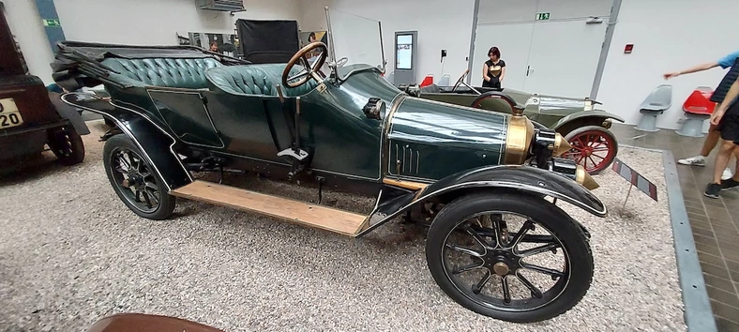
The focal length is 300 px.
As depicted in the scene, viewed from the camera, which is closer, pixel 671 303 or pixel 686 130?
pixel 671 303

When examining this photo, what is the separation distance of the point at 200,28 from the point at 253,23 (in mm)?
1221

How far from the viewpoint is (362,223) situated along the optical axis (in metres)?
1.67

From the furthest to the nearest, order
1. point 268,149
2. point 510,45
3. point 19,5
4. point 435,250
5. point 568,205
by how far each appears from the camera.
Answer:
point 510,45 → point 19,5 → point 568,205 → point 268,149 → point 435,250

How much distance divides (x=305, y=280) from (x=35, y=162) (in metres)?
4.26

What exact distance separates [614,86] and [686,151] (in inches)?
81.6

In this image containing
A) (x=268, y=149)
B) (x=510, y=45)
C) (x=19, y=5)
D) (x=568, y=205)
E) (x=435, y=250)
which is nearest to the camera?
(x=435, y=250)

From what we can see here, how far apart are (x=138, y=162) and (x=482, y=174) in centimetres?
256

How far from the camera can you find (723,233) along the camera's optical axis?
89.8 inches

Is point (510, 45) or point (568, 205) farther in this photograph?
point (510, 45)

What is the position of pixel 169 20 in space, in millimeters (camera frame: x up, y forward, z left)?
(3086, 6348, 4237)

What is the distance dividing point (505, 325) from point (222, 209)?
2.26 metres

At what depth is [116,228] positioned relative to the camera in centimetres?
235

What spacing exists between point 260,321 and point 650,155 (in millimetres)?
4997

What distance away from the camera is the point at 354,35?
8.29m

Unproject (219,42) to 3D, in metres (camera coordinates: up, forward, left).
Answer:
(3.05, 7.41, 3.70)

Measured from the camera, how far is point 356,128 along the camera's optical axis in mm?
1787

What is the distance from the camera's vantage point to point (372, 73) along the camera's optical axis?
81.8 inches

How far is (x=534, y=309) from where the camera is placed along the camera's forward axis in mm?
1446

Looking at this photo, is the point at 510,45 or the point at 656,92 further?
the point at 510,45

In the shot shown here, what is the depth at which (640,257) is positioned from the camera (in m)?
1.99

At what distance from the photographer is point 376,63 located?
7.38m

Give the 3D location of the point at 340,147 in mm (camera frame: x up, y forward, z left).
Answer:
(116, 1896, 181)
